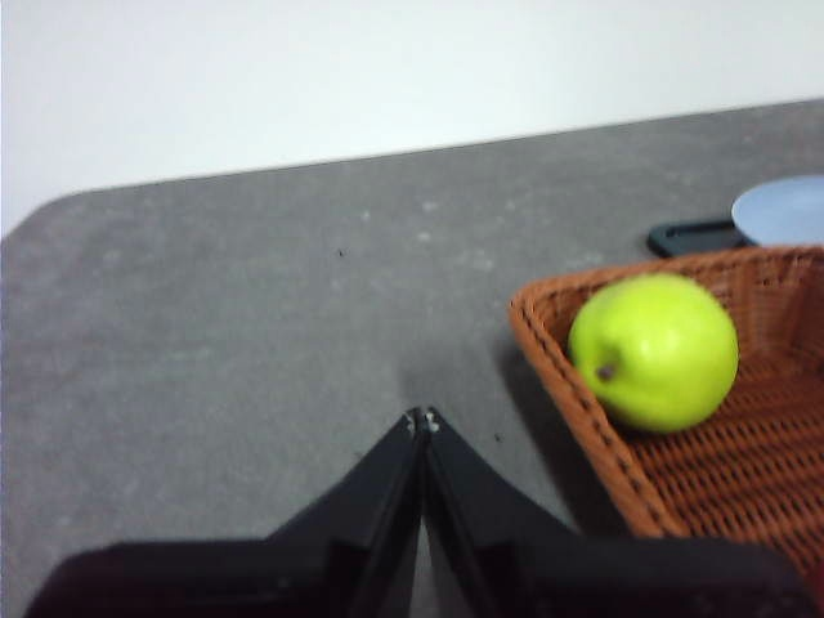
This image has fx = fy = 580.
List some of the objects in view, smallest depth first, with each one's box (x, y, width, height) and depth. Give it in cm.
1. green apple: [569, 273, 170, 160]; 24.6 cm
2. brown woven basket: [510, 247, 314, 326]; 26.4 cm
3. black plastic object: [648, 219, 103, 37]; 48.8 cm
4. light blue bowl: [731, 175, 93, 70]; 48.9 cm

